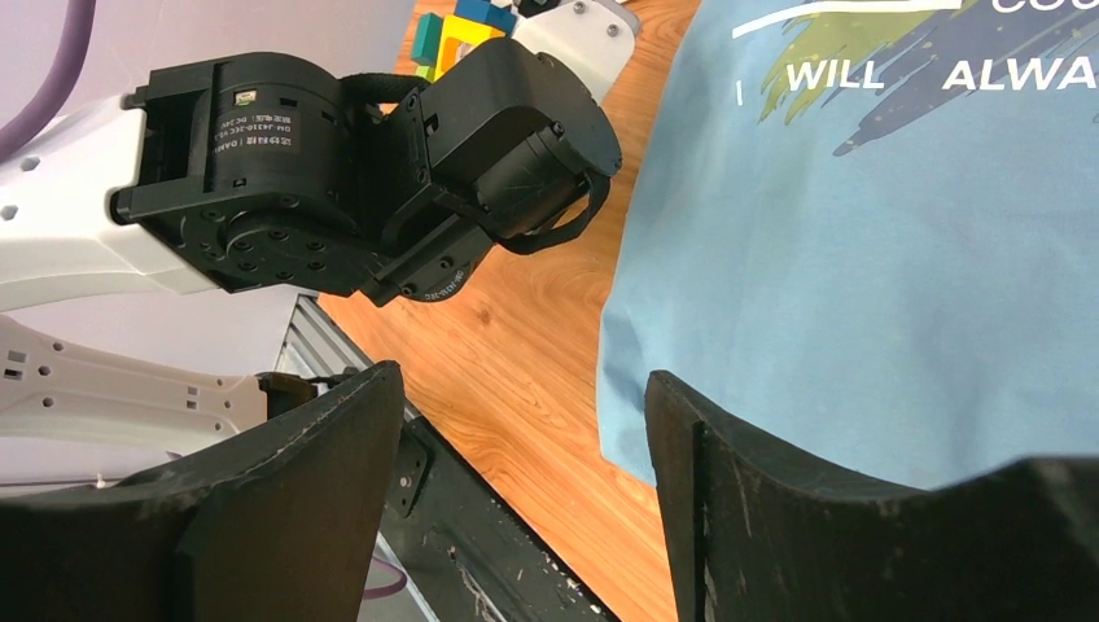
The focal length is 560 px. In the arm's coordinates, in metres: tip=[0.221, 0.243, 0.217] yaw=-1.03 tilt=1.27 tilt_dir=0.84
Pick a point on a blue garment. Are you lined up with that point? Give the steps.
Blue garment: at (857, 277)
Spot straight below the gripper: (779, 413)
Offset right in the picture ≈ 0.047 m
Offset up in the picture ≈ 0.053 m
Picture right, in the arm's axes = (cos(yaw), sin(yaw)) = (cos(-1.03), sin(-1.03)) = (0.515, -0.857)
Picture up, in the arm's axes = (-sin(yaw), cos(yaw)) = (0.857, 0.515)
Move = offset right * picture right + offset up * picture up = 0.047 * (0.515, -0.857) + 0.053 * (0.857, 0.515) = (0.070, -0.013) m
Goal = tip + move = (0.221, 0.243) + (0.070, -0.013) = (0.291, 0.230) m
Length of the move = sqrt(0.070^2 + (-0.013)^2) = 0.071 m
Lined up (within 0.02 m)? 0.071 >= 0.02, so no
